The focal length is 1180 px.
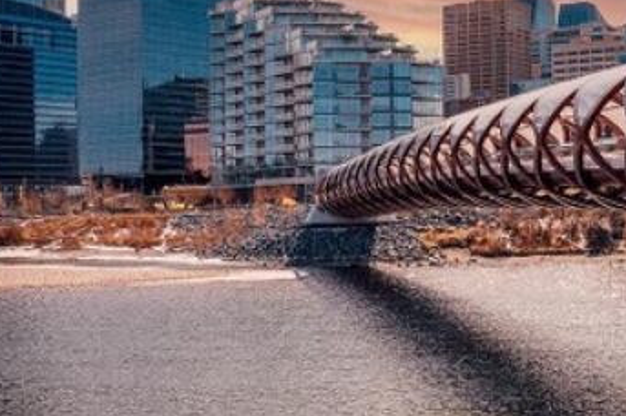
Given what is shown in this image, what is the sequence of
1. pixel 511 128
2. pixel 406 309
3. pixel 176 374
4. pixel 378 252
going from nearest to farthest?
pixel 176 374 → pixel 511 128 → pixel 406 309 → pixel 378 252

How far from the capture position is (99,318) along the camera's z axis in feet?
135

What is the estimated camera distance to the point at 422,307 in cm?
4505

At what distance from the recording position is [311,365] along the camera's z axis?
97.1ft

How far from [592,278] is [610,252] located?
19.0m

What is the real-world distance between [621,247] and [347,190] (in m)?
22.6

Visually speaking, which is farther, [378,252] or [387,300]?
[378,252]

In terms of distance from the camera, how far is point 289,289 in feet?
177

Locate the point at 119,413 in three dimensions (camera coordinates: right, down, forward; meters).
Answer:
(-3.75, 4.00, 23.35)

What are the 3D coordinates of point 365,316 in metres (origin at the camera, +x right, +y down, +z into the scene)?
(1.88, 3.83, 41.70)

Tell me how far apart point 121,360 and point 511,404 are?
11.4m

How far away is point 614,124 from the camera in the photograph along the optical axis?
31233 mm

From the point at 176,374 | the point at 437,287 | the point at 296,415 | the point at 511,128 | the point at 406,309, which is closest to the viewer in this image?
the point at 296,415

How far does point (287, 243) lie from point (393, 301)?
26790 millimetres

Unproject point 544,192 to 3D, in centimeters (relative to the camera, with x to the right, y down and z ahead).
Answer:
(672, -45, 3399)

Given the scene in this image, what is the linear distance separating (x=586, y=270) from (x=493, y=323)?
27182mm

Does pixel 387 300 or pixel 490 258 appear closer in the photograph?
pixel 387 300

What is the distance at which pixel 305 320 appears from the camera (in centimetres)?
4073

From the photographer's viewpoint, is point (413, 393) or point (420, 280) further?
point (420, 280)

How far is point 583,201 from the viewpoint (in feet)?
108

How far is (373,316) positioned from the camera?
41.7 meters

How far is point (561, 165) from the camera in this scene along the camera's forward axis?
3103 cm

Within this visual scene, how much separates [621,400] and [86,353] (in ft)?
50.0
